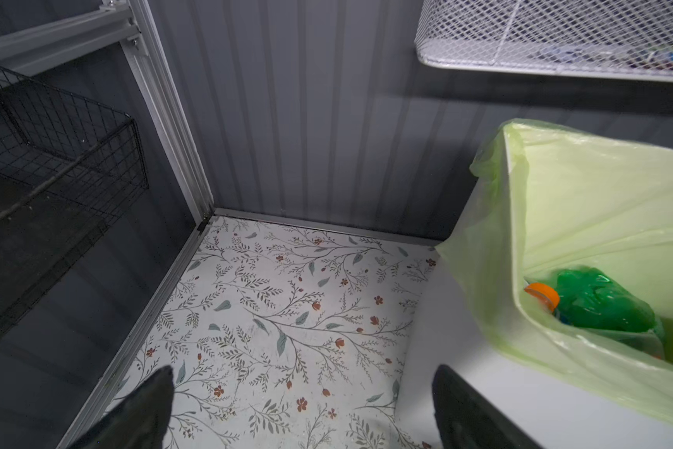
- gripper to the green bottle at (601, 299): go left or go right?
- I'm going with right.
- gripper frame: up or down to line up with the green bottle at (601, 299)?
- It's down.
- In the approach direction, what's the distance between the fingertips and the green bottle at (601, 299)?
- 6.0in more.
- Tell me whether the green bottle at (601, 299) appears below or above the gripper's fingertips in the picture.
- In the picture, the green bottle at (601, 299) is above the gripper's fingertips.
